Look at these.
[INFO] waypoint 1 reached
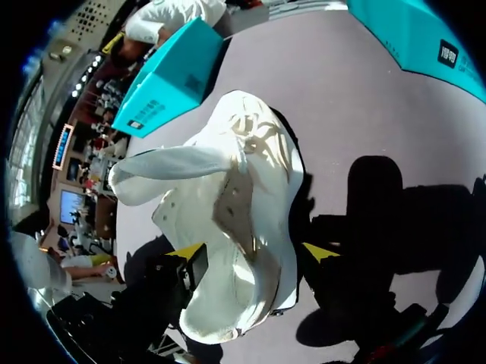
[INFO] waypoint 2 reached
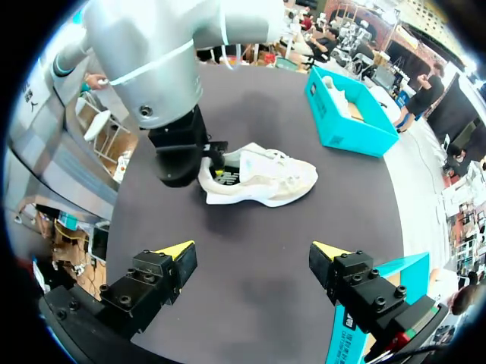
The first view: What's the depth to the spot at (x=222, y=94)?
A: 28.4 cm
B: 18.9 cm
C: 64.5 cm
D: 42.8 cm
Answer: A
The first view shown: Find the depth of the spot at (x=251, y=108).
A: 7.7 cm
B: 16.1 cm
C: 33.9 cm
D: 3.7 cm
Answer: B
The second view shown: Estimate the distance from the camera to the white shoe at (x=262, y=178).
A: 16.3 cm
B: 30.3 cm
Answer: B
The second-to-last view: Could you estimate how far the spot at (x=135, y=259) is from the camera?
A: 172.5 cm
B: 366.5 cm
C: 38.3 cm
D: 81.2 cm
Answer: C
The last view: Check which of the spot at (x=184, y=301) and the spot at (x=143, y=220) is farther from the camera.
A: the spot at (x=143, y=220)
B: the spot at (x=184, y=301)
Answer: A
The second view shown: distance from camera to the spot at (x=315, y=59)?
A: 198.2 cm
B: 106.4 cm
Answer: A
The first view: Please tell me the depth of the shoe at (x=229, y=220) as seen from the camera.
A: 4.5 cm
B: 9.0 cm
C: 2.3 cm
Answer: B
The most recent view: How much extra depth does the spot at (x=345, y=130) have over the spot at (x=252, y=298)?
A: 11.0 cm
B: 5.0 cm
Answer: A
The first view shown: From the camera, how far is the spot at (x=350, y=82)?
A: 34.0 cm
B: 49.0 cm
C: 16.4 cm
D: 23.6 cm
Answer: C
